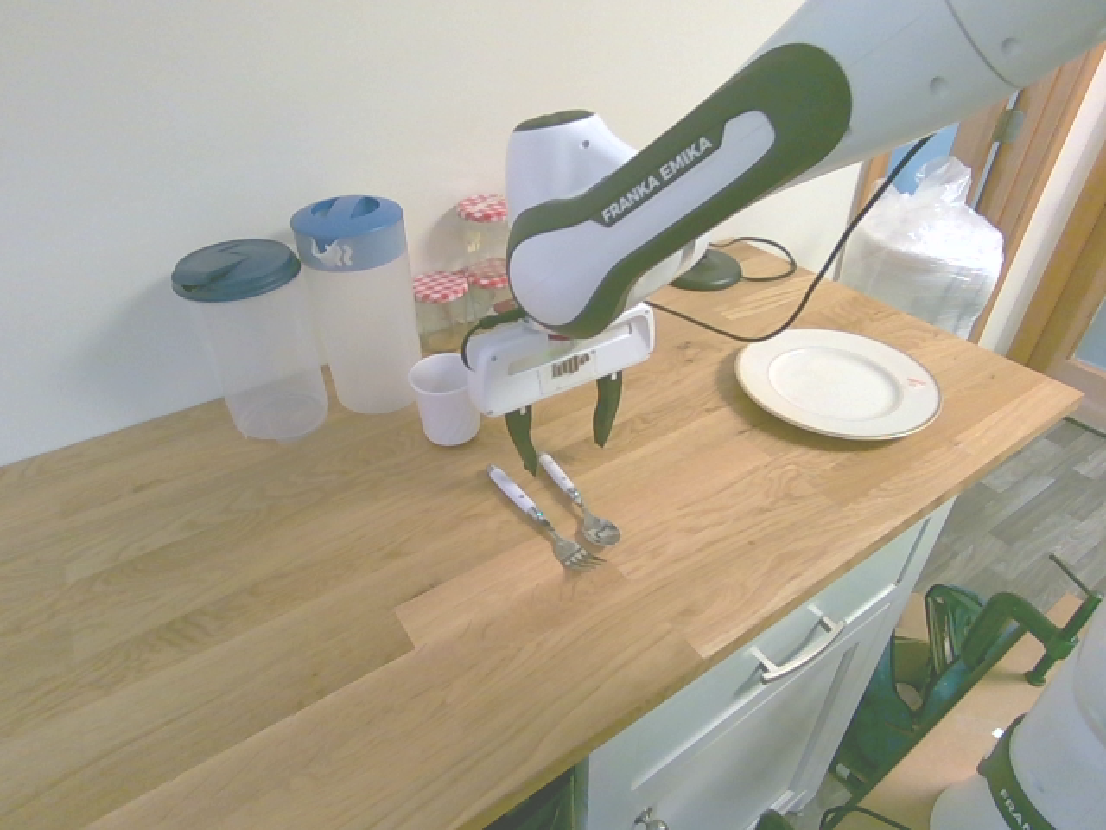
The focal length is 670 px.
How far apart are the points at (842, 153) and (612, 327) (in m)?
0.328
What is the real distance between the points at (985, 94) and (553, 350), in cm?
38.5
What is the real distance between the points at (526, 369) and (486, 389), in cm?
4.3
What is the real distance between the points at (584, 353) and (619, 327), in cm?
4.5
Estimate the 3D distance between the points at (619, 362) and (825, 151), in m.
0.357
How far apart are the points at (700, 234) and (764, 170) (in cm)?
5.2
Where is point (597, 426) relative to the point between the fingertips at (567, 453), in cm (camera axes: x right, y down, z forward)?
3.3, -3.0, 0.6
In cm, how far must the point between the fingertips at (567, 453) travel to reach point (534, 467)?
4.9
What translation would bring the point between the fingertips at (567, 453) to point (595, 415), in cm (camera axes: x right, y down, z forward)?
3.0, -4.2, 0.1
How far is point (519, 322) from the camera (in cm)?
61.8
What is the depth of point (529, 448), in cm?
69.1
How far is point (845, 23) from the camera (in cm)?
32.9
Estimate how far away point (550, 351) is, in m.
0.638
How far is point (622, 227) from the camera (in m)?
0.413
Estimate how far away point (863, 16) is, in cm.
32.5
